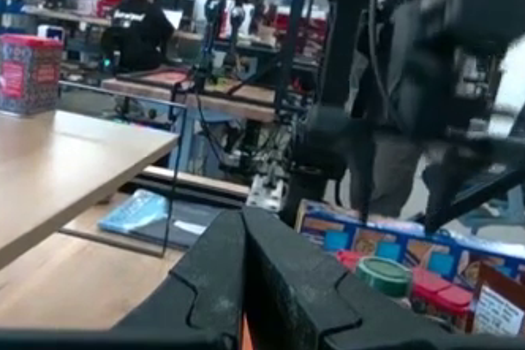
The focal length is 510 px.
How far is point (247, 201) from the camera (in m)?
0.788
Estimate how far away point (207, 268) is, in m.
0.075
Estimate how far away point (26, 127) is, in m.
0.493
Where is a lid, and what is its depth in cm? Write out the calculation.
Pixel: (383, 273)
Edge pixels: (359, 263), (410, 288)
Size in the image = sqrt((410 - 359)**2 + (288 - 263)**2) = 57 px
True size ~ 4.1 cm
Depth = focal length * true size / size in the image = 510 * 4.1 / 57 = 36.7 cm
